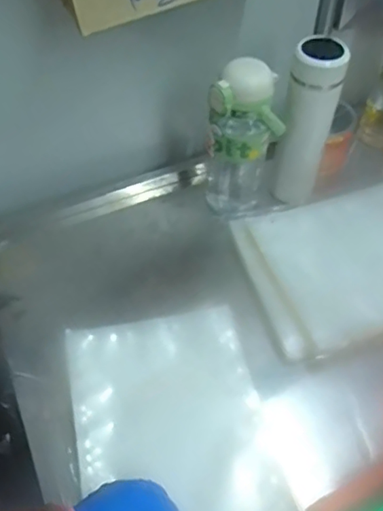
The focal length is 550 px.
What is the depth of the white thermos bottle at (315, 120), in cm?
72.1
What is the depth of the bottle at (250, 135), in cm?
71.7
